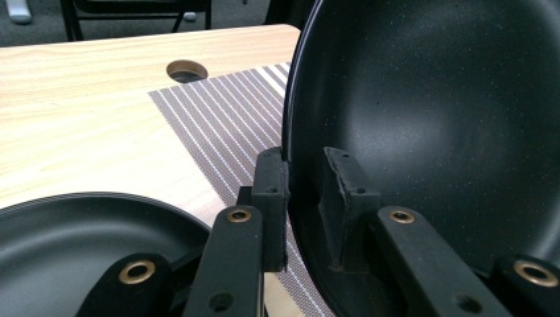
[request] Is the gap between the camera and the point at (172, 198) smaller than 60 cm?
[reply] Yes.
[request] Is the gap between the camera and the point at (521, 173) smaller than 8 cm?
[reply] No.
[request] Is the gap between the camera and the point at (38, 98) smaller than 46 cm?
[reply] Yes.
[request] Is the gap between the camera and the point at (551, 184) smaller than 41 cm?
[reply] Yes.
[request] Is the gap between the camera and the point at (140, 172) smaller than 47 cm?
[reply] Yes.
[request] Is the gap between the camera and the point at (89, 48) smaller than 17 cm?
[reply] No.
